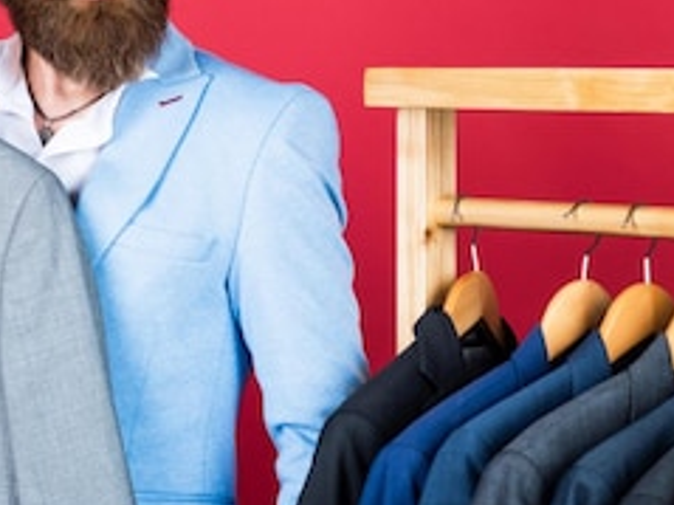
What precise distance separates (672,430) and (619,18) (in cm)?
167

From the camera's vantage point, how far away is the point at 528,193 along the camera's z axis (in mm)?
3766

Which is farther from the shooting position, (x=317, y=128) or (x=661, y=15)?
(x=661, y=15)

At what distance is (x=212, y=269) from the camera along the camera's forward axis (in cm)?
241

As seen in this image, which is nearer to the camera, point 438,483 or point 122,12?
point 438,483

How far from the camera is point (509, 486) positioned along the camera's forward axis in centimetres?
199

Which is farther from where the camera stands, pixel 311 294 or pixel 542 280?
pixel 542 280

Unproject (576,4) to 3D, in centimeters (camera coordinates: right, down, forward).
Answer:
(39, -40, 369)

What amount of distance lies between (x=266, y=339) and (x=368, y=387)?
193mm

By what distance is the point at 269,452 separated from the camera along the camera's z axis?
3891 millimetres

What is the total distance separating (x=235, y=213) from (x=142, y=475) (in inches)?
11.8

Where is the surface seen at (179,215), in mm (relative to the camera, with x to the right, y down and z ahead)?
(-167, -39, 2404)

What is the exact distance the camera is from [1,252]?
228 centimetres

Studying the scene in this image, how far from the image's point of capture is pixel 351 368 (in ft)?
7.84

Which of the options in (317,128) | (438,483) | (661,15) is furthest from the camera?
(661,15)

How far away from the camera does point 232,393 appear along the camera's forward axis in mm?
2460

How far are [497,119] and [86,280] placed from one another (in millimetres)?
1539

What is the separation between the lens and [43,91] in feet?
8.53

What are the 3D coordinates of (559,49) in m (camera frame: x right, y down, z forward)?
(0.36, -0.33, 3.71)

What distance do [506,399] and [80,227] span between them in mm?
529

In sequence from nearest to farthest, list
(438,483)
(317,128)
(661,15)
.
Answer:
(438,483) < (317,128) < (661,15)

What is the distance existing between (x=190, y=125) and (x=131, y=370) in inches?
10.7

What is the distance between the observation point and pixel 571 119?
371 cm
